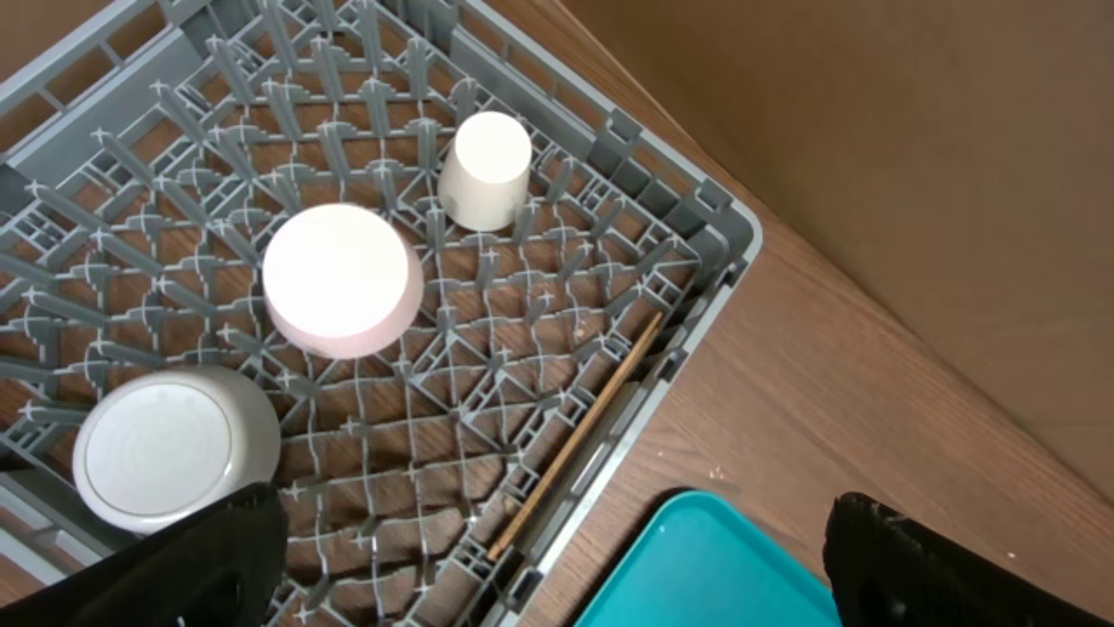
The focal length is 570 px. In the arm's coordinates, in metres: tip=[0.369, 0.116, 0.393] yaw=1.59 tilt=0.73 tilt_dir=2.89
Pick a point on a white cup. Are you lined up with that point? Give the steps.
White cup: pixel (180, 443)
Where the gripper would land, going straight down: (445, 464)
Offset right in the picture ≈ -0.169 m
Offset up in the picture ≈ 0.013 m
Picture right, in the arm's axes = (cos(yaw), sin(yaw)) = (cos(1.59), sin(1.59)) = (-0.019, 1.000)
Picture up, in the arm's axes = (-sin(yaw), cos(yaw)) = (-1.000, -0.019)
Move = offset right · picture right + offset up · picture up = -0.169 · (-0.019, 1.000) + 0.013 · (-1.000, -0.019) = (-0.010, -0.169) m
Goal = tip + move = (0.369, 0.116) + (-0.010, -0.169) = (0.359, -0.053) m
Distance to move = √((-0.010)² + (-0.169)²) = 0.169 m
Lined up (within 0.02 m)? 0.169 ≥ 0.02, so no
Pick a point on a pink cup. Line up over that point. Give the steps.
Pink cup: pixel (342, 267)
Where the gripper would land, going straight down: (445, 464)
Offset right in the picture ≈ -0.083 m
Offset up in the picture ≈ 0.137 m
Picture right, in the arm's axes = (cos(yaw), sin(yaw)) = (cos(1.59), sin(1.59)) = (-0.019, 1.000)
Picture up, in the arm's axes = (-sin(yaw), cos(yaw)) = (-1.000, -0.019)
Move = offset right · picture right + offset up · picture up = -0.083 · (-0.019, 1.000) + 0.137 · (-1.000, -0.019) = (-0.135, -0.086) m
Goal = tip + move = (0.369, 0.116) + (-0.135, -0.086) = (0.234, 0.030) m
Distance to move = √((-0.135)² + (-0.086)²) = 0.160 m
Lined up to begin with (within 0.02 m)? 0.160 ≥ 0.02, so no
